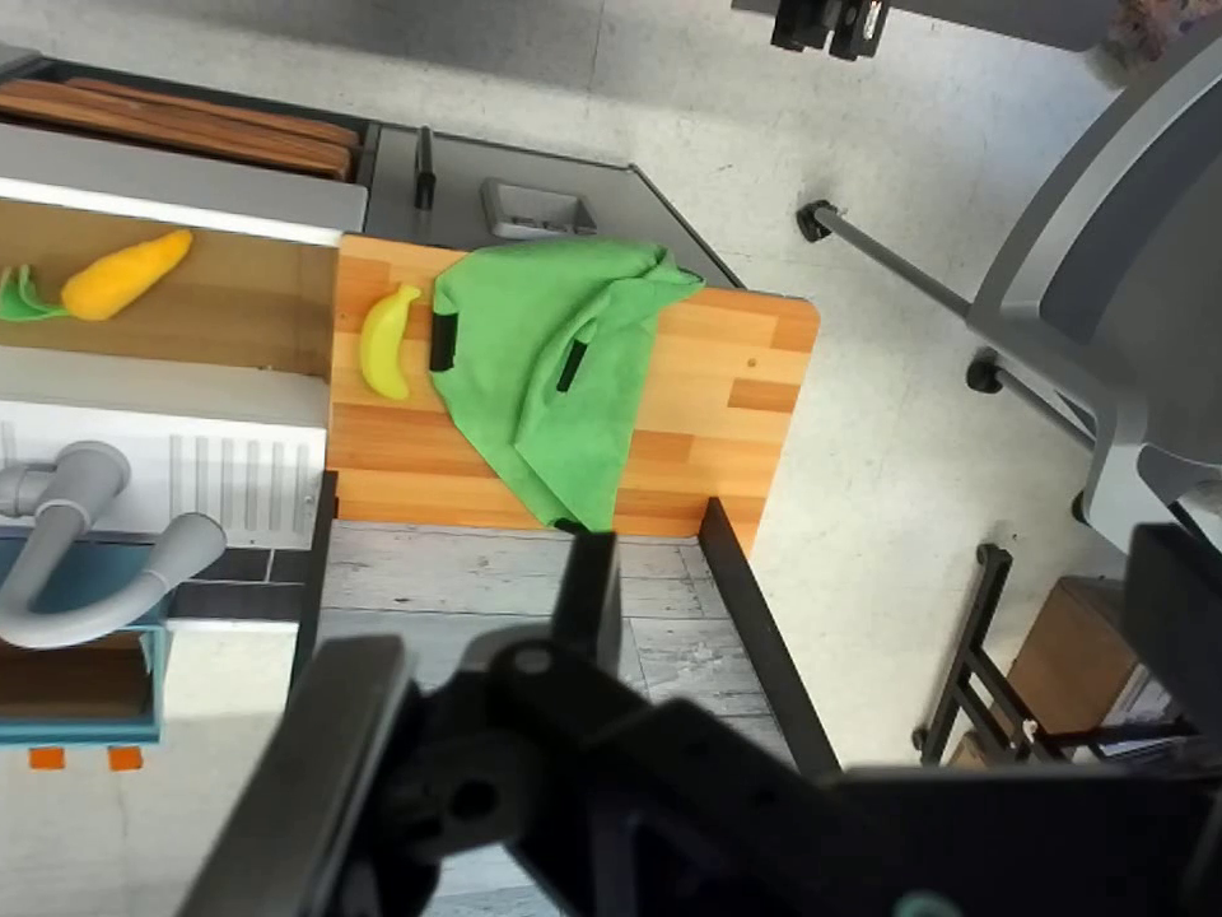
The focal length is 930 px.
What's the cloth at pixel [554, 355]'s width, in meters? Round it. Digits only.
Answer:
0.17
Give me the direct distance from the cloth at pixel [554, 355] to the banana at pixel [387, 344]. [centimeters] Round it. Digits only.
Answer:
13
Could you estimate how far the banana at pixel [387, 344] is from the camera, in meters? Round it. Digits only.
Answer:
0.71
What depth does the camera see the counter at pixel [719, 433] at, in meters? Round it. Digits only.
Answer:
0.80
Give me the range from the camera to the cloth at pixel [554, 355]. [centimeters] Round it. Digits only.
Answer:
70
